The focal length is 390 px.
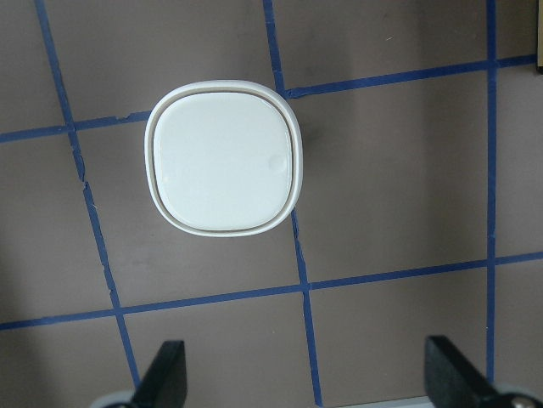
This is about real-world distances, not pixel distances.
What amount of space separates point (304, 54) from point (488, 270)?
353 millimetres

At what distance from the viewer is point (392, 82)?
440mm

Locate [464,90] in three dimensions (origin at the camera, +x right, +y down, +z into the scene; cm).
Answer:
(21.3, -12.5, 44.3)

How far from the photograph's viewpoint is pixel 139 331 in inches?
20.44

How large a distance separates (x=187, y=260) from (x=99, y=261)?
109 mm

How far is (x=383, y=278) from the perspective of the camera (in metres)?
0.502

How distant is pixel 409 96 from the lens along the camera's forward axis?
444 millimetres

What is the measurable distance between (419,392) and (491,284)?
18.3 centimetres

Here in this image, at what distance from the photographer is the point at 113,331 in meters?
0.518

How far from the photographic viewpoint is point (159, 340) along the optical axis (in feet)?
1.717

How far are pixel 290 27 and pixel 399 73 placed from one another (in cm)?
13.1

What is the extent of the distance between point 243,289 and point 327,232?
0.132 m

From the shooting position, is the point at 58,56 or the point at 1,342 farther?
the point at 1,342

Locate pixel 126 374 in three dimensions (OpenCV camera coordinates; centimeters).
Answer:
(-20.5, 23.7, 53.6)

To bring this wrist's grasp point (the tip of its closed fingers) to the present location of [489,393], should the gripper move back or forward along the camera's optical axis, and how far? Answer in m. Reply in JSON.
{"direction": "back", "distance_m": 0.050}

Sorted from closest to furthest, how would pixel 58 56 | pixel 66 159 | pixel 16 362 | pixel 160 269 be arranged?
1. pixel 58 56
2. pixel 66 159
3. pixel 160 269
4. pixel 16 362

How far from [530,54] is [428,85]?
0.117 m

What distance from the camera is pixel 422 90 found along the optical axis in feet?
1.451

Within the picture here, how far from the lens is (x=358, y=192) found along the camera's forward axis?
0.472 metres

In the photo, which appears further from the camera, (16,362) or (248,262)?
(16,362)

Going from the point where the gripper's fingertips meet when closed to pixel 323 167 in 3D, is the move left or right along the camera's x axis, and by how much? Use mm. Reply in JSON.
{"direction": "right", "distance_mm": 45}

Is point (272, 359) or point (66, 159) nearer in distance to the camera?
point (66, 159)

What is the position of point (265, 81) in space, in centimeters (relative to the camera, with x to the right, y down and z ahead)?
(-1.2, -13.4, 43.9)

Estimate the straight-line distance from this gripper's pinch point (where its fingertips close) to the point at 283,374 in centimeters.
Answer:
41.8

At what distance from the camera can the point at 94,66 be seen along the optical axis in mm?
433

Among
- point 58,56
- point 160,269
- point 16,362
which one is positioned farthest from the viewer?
point 16,362

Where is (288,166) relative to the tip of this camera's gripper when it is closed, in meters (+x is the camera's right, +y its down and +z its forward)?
(-0.001, -0.089, 0.165)
